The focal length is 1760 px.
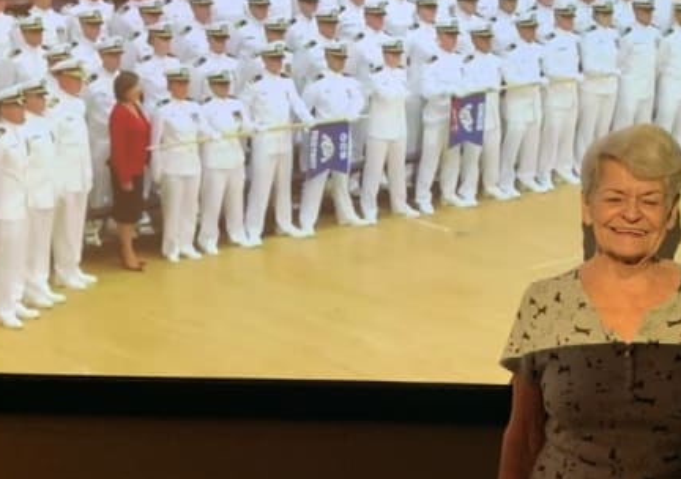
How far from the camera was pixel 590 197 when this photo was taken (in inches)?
103

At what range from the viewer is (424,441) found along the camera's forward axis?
3.79 meters

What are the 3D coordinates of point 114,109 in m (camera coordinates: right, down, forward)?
(-0.50, -0.29, 3.92)

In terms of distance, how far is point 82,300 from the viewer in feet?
12.6

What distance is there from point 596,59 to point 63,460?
1.51m

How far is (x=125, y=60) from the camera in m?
3.94

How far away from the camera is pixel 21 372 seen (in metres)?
3.80

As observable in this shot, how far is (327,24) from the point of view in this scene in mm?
4140

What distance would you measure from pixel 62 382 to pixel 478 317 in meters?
0.90

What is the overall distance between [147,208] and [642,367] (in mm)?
1649

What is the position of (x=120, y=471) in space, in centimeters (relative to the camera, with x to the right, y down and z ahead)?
(-48, 50, 384)

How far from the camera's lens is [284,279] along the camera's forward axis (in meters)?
3.90

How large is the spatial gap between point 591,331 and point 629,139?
288 mm

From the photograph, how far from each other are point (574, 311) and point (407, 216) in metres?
1.42

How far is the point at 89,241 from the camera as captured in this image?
3.88 metres

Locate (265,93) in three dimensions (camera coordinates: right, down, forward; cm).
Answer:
(-17, -34, 407)

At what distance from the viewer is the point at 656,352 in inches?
101

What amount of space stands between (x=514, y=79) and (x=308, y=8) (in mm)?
528
